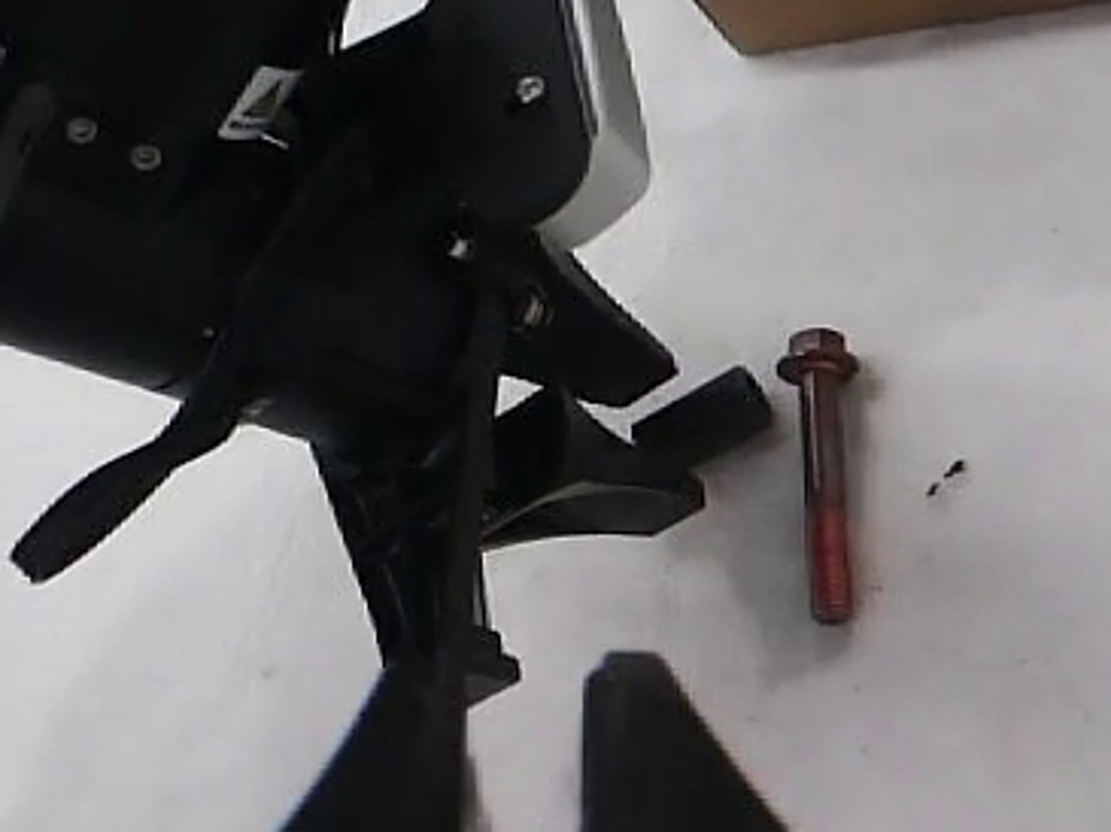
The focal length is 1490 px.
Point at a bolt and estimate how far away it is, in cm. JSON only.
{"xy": [821, 365], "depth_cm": 37.3}
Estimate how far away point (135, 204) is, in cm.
24.0
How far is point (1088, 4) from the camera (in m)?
0.393
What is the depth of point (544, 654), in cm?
39.5
